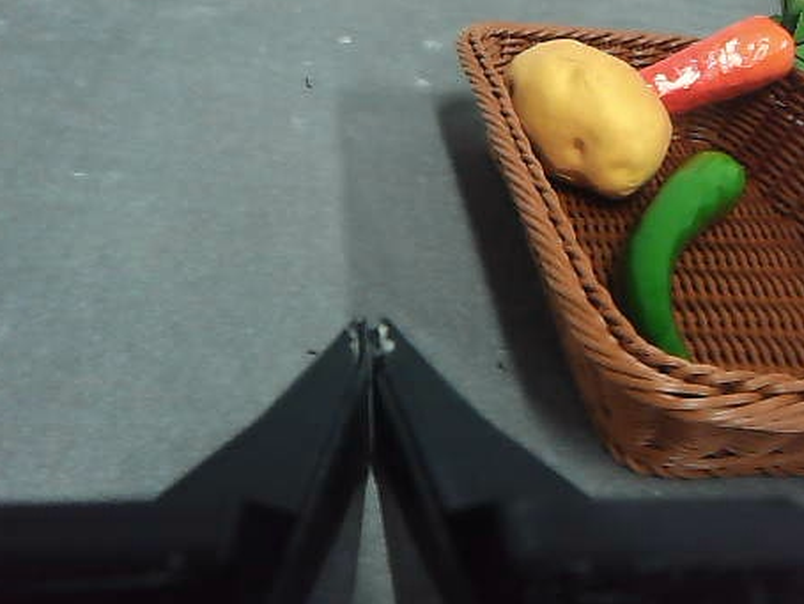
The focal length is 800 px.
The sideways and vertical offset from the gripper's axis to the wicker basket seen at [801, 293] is 19 centimeters to the right and 10 centimeters down.
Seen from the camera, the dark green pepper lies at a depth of 36 centimeters.
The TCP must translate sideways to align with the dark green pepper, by 15 centimeters to the right.
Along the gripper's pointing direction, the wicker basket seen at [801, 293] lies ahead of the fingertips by 20 centimeters.
